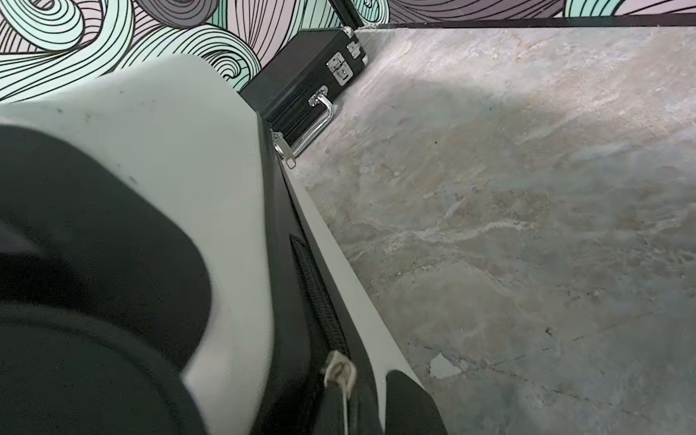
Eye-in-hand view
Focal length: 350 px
Q1. What's the camera's distance to the spot at pixel column 473, row 325? Answer in a sentence.
A1. The spot at pixel column 473, row 325 has a depth from the camera of 9 in.

Q2. Measure how far the spot at pixel column 398, row 67 and the spot at pixel column 630, row 360 are from each other. Reply in plain English.
A2. Straight-line distance, the spot at pixel column 398, row 67 to the spot at pixel column 630, row 360: 17 in.

Q3. What depth does the camera see the spot at pixel column 655, row 395 at? Answer in a sentence.
A3. The depth of the spot at pixel column 655, row 395 is 7 in.

Q4. Is it the spot at pixel column 681, row 198 or the spot at pixel column 622, row 85 that's farther from the camera? Answer in a sentence.
A4. Of the spot at pixel column 681, row 198 and the spot at pixel column 622, row 85, the one farther from the camera is the spot at pixel column 622, row 85.

Q5. distance from camera to the spot at pixel column 630, row 360? Answer in a sentence.
A5. The camera is separated from the spot at pixel column 630, row 360 by 7 in.

Q6. Is the spot at pixel column 398, row 67 nearer to the point the photo was taken from than the spot at pixel column 654, row 383? Reply YES or NO.
A6. NO

